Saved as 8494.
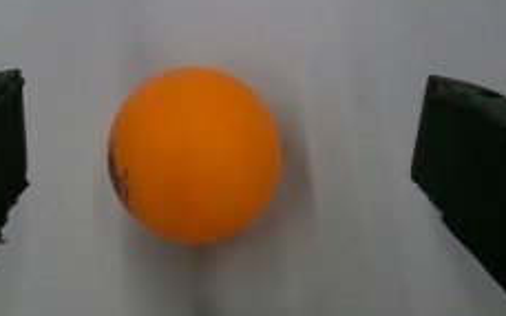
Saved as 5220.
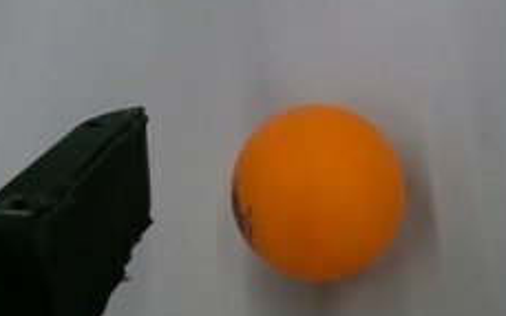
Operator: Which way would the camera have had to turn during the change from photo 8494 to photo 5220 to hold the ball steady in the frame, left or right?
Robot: right
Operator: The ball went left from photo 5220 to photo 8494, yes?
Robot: yes
